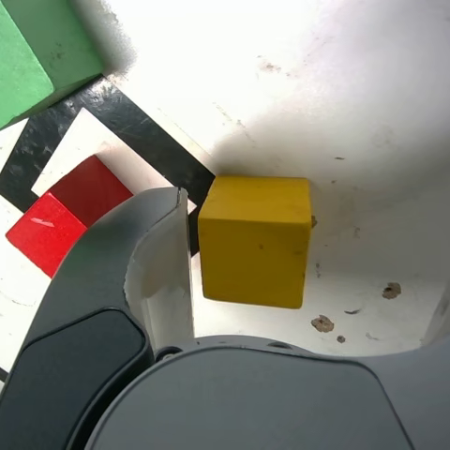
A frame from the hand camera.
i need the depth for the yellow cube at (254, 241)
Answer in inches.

Close to 5.2 inches.

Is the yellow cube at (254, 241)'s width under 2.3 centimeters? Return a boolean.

false

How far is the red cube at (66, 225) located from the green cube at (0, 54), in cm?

Around 6.6 centimeters, point to point.

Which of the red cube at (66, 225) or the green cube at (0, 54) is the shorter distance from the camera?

The green cube is in front.

